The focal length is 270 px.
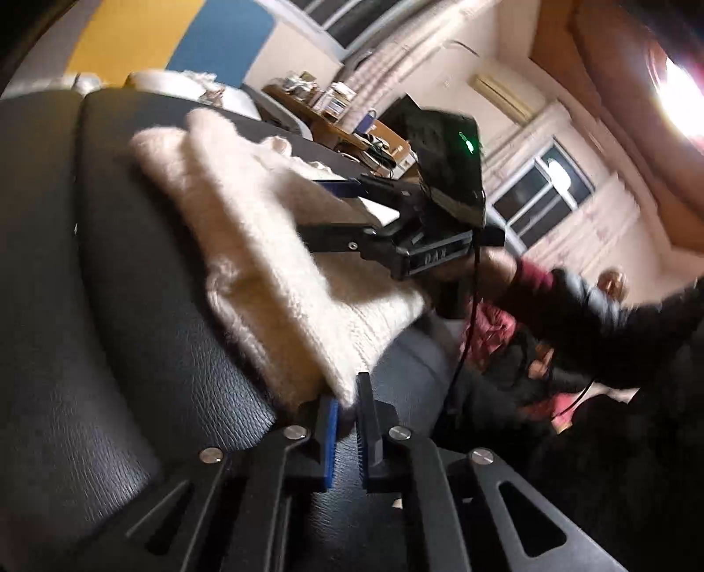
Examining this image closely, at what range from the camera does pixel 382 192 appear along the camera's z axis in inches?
9.59

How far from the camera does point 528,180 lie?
2376 millimetres

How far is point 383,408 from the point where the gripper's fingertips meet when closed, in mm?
37

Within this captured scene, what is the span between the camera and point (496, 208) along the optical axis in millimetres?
2648

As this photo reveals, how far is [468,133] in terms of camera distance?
0.451 feet

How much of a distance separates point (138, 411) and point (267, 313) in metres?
0.08

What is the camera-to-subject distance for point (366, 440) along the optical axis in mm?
79

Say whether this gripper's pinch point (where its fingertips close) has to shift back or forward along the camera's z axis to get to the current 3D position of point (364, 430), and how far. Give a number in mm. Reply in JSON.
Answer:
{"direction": "back", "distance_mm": 46}

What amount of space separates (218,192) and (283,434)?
13.7 cm

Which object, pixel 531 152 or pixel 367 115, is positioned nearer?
pixel 367 115

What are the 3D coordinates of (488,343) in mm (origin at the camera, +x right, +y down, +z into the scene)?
(651, 171, 1111)

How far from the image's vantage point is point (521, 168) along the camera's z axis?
235.4 centimetres

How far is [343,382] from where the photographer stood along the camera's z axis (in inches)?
4.72

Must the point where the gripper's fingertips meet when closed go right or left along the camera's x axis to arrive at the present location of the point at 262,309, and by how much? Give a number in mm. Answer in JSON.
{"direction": "left", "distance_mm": 42}

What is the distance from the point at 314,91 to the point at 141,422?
1.65 m

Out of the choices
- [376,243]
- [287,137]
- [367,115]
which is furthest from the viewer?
[367,115]

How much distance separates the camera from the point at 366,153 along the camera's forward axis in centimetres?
172.0

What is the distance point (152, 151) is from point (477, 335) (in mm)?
1268

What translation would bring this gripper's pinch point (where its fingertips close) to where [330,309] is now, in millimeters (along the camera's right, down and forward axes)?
(-9, -33, 22)

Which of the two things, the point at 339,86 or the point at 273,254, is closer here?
the point at 273,254

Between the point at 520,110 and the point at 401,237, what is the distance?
11.443 ft

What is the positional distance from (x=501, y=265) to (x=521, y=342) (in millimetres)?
1021

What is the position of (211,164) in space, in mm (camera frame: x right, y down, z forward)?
(-88, -93, 143)

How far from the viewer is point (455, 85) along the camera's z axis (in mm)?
2186

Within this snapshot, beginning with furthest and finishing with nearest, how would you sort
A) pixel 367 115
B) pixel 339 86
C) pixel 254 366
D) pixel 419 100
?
pixel 419 100, pixel 367 115, pixel 339 86, pixel 254 366

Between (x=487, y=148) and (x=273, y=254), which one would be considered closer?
(x=273, y=254)

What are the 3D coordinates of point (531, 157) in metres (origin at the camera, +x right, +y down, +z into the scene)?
(2.161, -1.739, 2.244)
